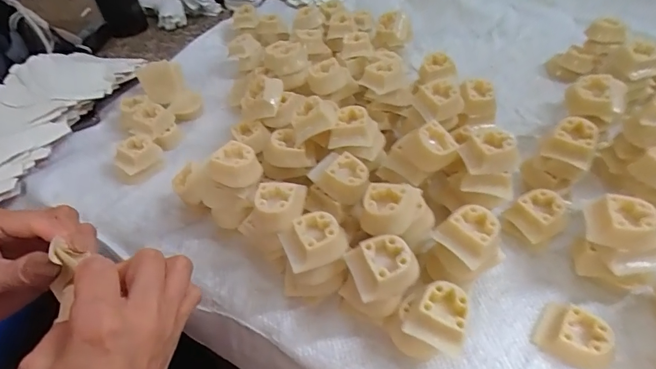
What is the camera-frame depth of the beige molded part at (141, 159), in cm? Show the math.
Edges: (135, 134), (135, 183)
Real span across the line of sight ≈ 5.1 cm
Span in pixels = 183 − 134 = 49 px
Focal length ≈ 380 px
Depth = focal length × real span ÷ span in pixels = 380 × 5.1 ÷ 49 = 39.6 cm
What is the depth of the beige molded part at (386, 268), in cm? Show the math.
Edges: (353, 279), (414, 254)
Real span across the line of sight ≈ 4.4 cm
Span in pixels = √((414 − 353)² + (279 − 254)²) = 66 px
Depth = focal length × real span ÷ span in pixels = 380 × 4.4 ÷ 66 = 25.3 cm
